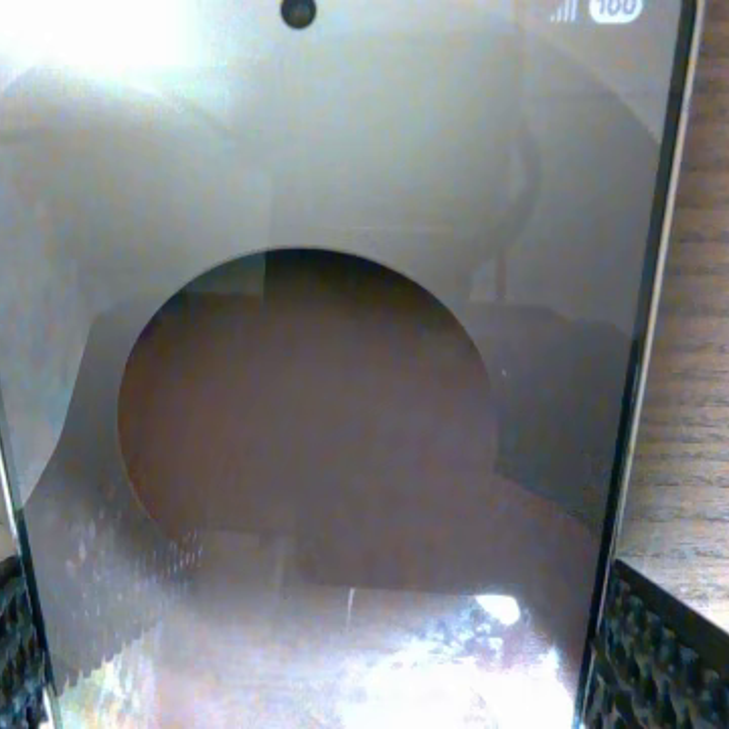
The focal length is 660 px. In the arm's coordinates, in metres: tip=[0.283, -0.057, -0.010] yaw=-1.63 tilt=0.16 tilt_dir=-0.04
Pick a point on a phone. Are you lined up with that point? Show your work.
Phone: pixel (312, 201)
Spot straight below the gripper: (322, 598)
Gap right in the picture ~ -0.001 m
Gap up in the picture ~ 0.056 m
Picture right, in the arm's axes = (cos(yaw), sin(yaw)) = (cos(-1.63), sin(-1.63)) = (-0.059, -0.998)
Picture up, in the arm's axes = (-sin(yaw), cos(yaw)) = (0.998, -0.059)
Move = gap right * picture right + gap up * picture up = -0.001 * (-0.059, -0.998) + 0.056 * (0.998, -0.059) = (0.056, -0.002) m
Target = tip + move = (0.283, -0.057) + (0.056, -0.002) = (0.339, -0.059) m
Length of the move = sqrt(0.056**2 + (-0.002)**2) = 0.056 m
Lined up (within 0.02 m)? 0.056 >= 0.02, so no
